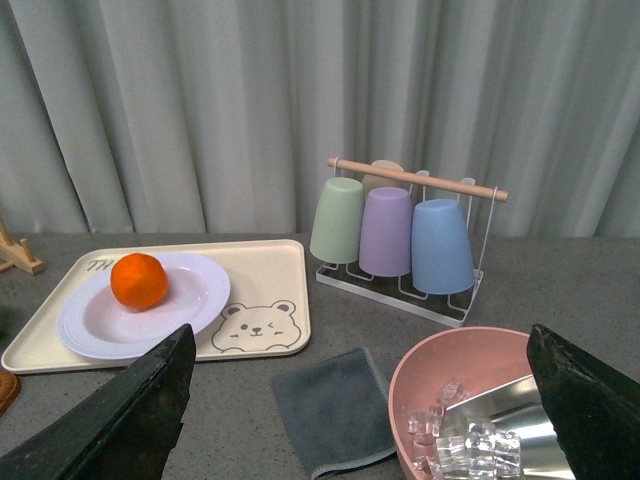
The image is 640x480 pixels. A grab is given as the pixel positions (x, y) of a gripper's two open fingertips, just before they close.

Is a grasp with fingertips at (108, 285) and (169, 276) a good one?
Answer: Yes

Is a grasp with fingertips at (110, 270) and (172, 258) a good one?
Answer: No

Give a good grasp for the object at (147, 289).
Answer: [[106, 285], [171, 273]]

